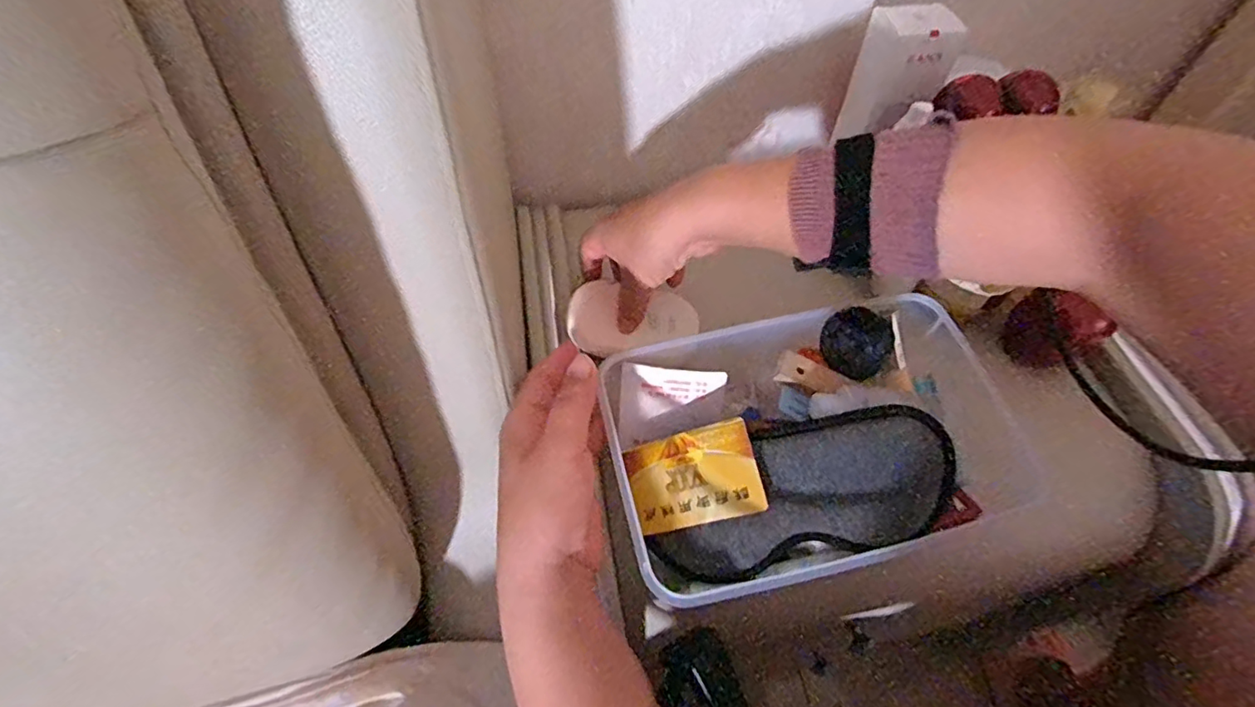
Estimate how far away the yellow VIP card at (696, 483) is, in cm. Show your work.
Endpoints: (632, 495), (757, 463)
Physical size ≈ 7.8 cm
Size in pixels = √((757 − 632)² + (495 − 463)²) = 129 px
Focal length ≈ 570 px
Distance from the camera = focal length × physical size ÷ size in pixels = 570 × 7.8 ÷ 129 = 34.5 cm
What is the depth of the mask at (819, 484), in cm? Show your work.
Endpoints: (644, 536), (956, 461)
Physical size ≈ 19.1 cm
Size in pixels = √((956 − 644)² + (536 − 461)²) = 321 px
Distance from the camera = focal length × physical size ÷ size in pixels = 570 × 19.1 ÷ 321 = 33.9 cm
